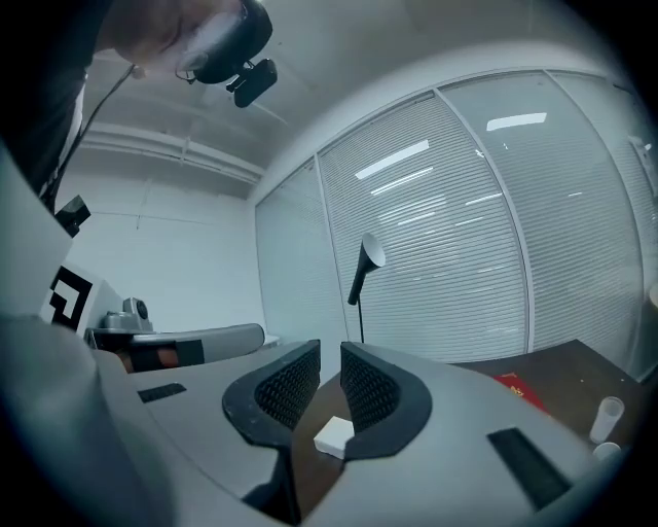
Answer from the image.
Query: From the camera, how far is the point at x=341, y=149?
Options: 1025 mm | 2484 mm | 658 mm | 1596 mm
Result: 1025 mm
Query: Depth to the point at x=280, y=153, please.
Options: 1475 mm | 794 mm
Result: 1475 mm
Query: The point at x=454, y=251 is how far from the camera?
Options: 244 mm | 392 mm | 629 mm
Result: 629 mm
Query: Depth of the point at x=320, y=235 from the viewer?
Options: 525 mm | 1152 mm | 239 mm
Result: 1152 mm
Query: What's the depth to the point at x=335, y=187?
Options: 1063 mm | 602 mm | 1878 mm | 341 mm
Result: 1063 mm
